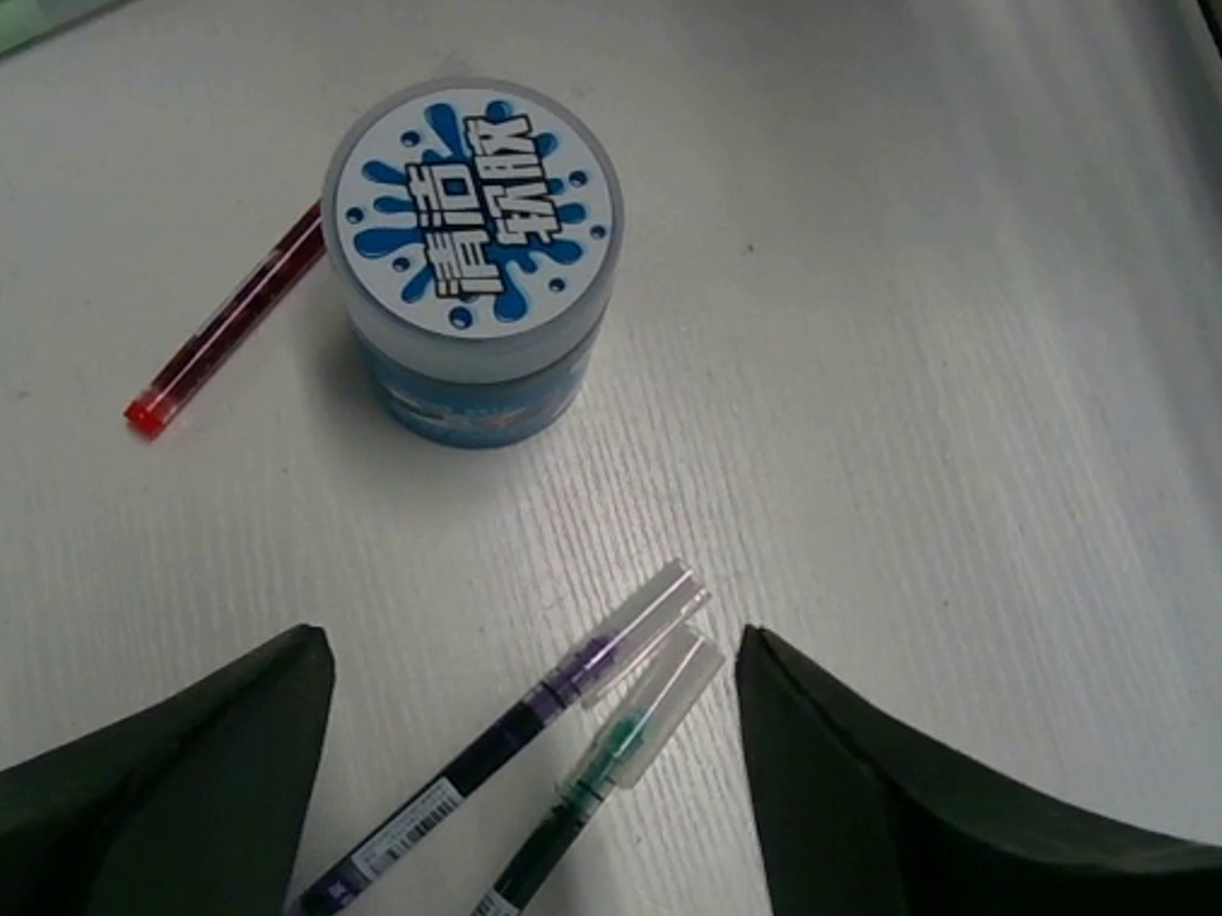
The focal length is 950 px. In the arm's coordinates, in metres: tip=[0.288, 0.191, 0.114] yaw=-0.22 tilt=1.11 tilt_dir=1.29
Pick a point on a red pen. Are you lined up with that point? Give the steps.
Red pen: pixel (230, 321)
Spot straight below the gripper: (501, 695)
Gap right in the picture ≈ -0.075 m
Gap up in the picture ≈ 0.098 m
Picture right, in the arm's axes = (cos(yaw), sin(yaw)) = (cos(-0.22), sin(-0.22)) = (0.976, -0.218)
Picture up, in the arm's axes = (-sin(yaw), cos(yaw)) = (0.218, 0.976)
Move = gap right · picture right + gap up · picture up = -0.075 · (0.976, -0.218) + 0.098 · (0.218, 0.976) = (-0.052, 0.112) m
Target = tip + move = (0.288, 0.191) + (-0.052, 0.112) = (0.236, 0.303) m
Distance to move = √((-0.052)² + 0.112²) = 0.123 m
Lined up (within 0.02 m)? 0.123 ≥ 0.02, so no
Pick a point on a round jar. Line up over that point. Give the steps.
Round jar: pixel (471, 254)
Spot straight below the gripper: (501, 695)
Gap right in the picture ≈ -0.012 m
Gap up in the picture ≈ 0.086 m
Picture right, in the arm's axes = (cos(yaw), sin(yaw)) = (cos(-0.22), sin(-0.22)) = (0.976, -0.218)
Picture up, in the arm's axes = (-sin(yaw), cos(yaw)) = (0.218, 0.976)
Move = gap right · picture right + gap up · picture up = -0.012 · (0.976, -0.218) + 0.086 · (0.218, 0.976) = (0.007, 0.087) m
Target = tip + move = (0.288, 0.191) + (0.007, 0.087) = (0.295, 0.278) m
Distance to move = √(0.007² + 0.087²) = 0.087 m
Lined up before the move (within 0.02 m)? 0.087 ≥ 0.02, so no
